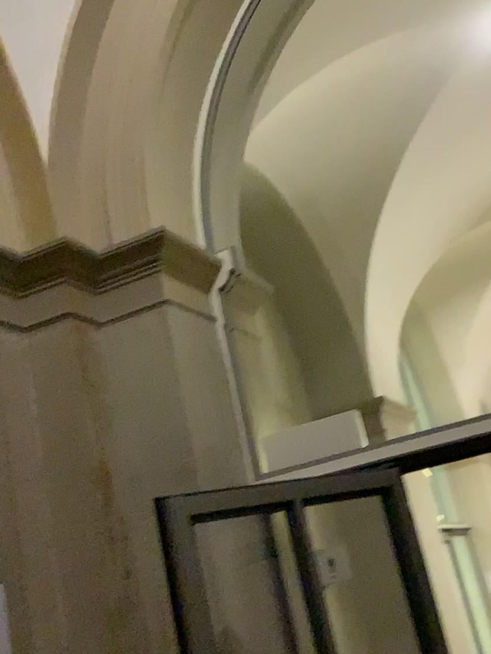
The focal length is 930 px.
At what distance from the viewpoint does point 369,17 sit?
4.88 meters

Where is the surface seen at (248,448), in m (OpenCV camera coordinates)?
(0.01, 0.41, 3.18)

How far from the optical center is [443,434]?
2956 millimetres

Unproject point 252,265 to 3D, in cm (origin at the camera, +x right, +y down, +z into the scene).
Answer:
(3, -26, 390)

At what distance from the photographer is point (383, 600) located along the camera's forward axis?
2688 millimetres

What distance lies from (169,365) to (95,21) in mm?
1260

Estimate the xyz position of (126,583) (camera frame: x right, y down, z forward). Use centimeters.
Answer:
(-36, 76, 281)

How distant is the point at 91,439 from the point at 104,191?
2.78 feet

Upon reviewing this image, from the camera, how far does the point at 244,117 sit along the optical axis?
3845mm

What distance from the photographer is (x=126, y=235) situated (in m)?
3.12

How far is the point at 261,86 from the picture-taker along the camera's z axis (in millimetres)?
3992

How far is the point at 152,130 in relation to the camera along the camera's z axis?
3246 mm

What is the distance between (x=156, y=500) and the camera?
279 cm

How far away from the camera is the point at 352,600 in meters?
2.62

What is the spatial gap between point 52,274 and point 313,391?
1.18 metres

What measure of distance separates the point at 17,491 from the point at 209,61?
69.8 inches
